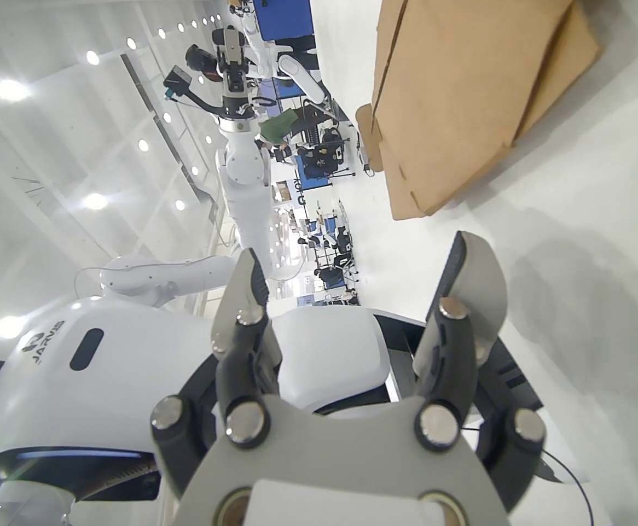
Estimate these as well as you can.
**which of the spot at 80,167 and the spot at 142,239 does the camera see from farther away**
spot at 142,239

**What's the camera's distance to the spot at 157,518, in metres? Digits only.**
2.96

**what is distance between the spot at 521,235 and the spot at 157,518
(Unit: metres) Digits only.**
4.49

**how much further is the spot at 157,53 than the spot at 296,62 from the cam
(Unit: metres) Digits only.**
2.73

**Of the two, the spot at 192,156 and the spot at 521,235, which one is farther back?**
spot at 192,156

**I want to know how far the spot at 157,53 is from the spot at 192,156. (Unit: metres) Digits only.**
2.19

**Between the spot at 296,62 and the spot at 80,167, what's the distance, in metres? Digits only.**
4.10

